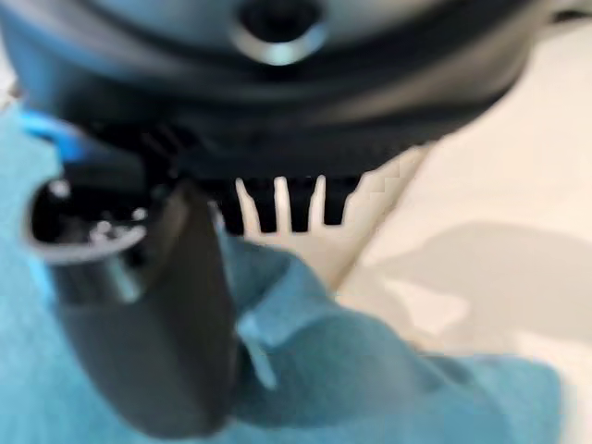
Prompt: What is the true 3D distance from the point at 189,348 to the point at 12,51?
Response: 65 mm

Prompt: the camera and the point at 522,420 more than 300 mm apart?
Response: Nope

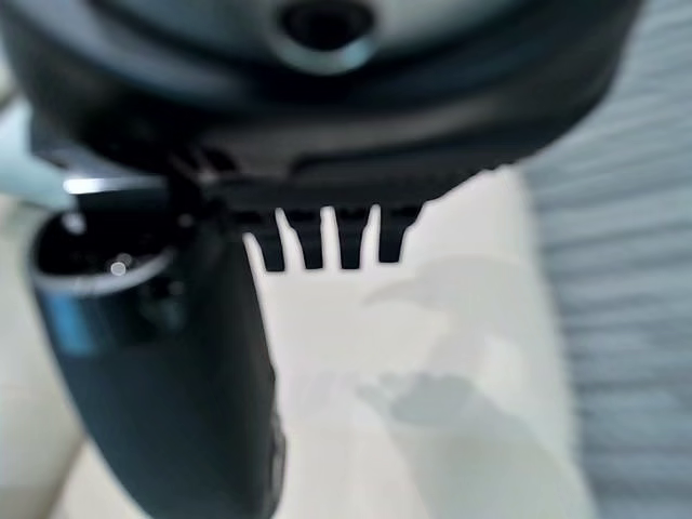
Prompt: What is the true 3D distance from the point at 240,297 to the point at 528,334?
Response: 282 mm

Prompt: the camera and the point at 250,325 more than 100 mm apart?
Response: Nope

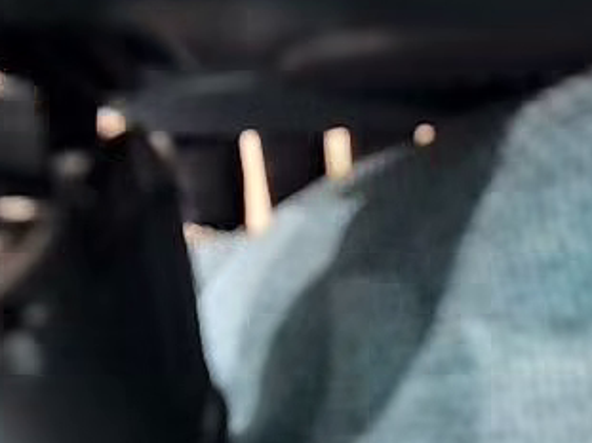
Prompt: What is the true 3D distance from the point at 103,73 to the point at 499,77?
Response: 46 mm

Prompt: the camera and the point at 434,208 more than 40 mm apart?
Response: Yep

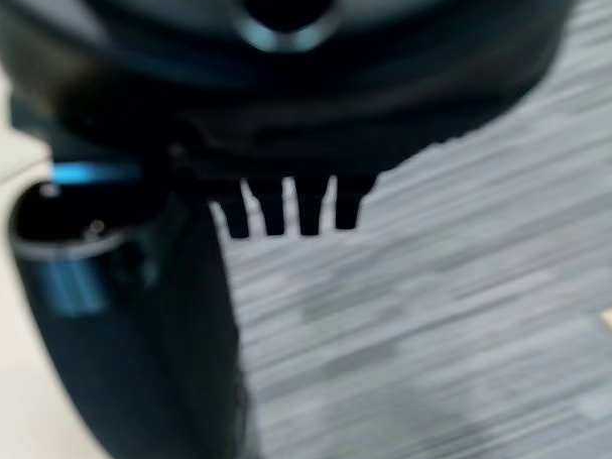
Prompt: What is the true 3D distance from the point at 45,109 to the point at 180,71?
Response: 28 mm

Prompt: the camera and the point at 45,109 more than 29 mm apart?
Response: Yep

